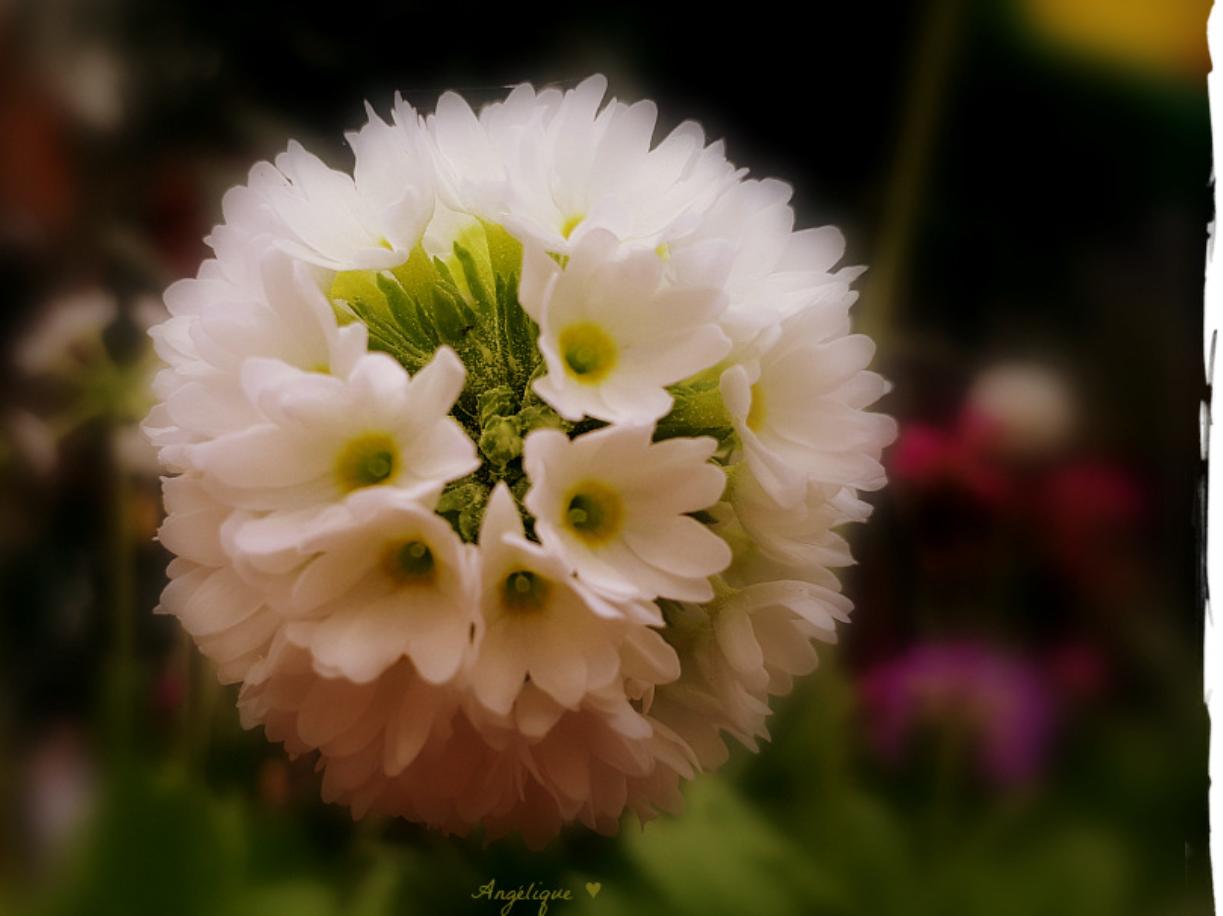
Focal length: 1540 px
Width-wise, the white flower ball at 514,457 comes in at 7 cm.
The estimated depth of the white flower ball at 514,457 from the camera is 15 cm.
